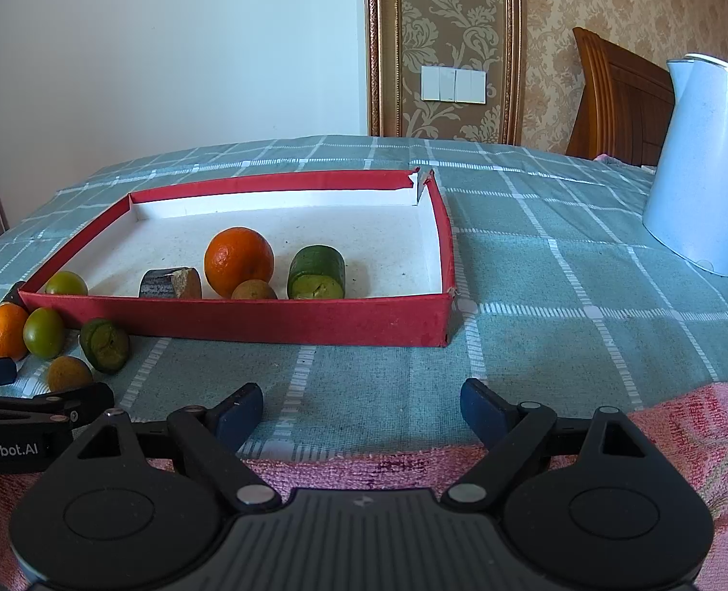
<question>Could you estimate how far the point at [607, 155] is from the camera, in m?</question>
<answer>Its depth is about 0.770 metres.</answer>
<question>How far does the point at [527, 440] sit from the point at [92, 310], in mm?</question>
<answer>Roughly 225 millimetres in a straight line.</answer>
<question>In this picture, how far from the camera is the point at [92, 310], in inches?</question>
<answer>Somewhere near 6.7 inches.</answer>
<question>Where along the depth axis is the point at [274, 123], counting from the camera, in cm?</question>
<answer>79.0 centimetres, roughly.</answer>
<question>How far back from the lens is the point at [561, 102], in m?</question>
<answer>Around 0.822 metres.</answer>
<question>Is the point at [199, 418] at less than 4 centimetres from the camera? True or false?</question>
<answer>false</answer>
